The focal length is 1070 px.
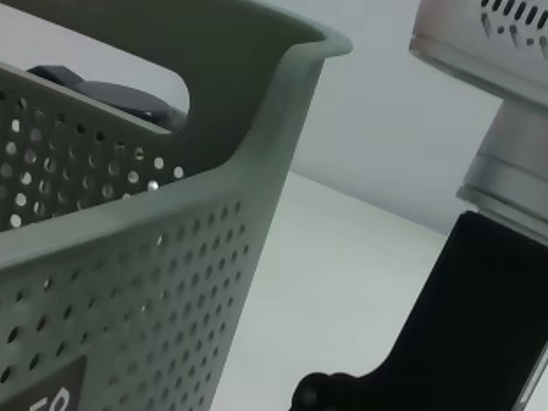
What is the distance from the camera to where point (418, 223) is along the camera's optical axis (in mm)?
924

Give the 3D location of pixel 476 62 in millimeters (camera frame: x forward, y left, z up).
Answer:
(287, -54, 38)

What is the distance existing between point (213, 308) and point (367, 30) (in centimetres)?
57.9

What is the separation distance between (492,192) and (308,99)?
0.083 metres

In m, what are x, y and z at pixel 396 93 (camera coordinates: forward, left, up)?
(0.904, -0.103, 0.095)

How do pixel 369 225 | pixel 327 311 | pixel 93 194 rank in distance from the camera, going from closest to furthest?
pixel 93 194
pixel 327 311
pixel 369 225

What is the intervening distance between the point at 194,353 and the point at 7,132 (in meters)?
0.165

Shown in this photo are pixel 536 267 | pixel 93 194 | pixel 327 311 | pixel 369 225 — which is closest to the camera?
pixel 536 267

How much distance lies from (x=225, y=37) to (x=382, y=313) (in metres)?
0.307

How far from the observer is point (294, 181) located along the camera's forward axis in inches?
35.72

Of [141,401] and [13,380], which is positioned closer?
[13,380]

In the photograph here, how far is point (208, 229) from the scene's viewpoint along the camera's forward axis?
0.325m

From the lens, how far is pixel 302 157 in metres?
0.947

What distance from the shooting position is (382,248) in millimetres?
803

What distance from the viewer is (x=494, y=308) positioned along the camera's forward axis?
0.301m

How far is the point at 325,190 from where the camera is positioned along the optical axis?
90.9 centimetres

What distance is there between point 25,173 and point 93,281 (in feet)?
0.712

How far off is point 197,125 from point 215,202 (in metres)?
0.117

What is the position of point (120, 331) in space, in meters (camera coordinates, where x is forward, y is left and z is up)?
(0.292, 0.042, -0.034)

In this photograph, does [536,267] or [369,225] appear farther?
[369,225]

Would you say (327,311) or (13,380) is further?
(327,311)

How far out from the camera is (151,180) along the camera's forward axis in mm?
445

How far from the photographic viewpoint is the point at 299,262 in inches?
28.52
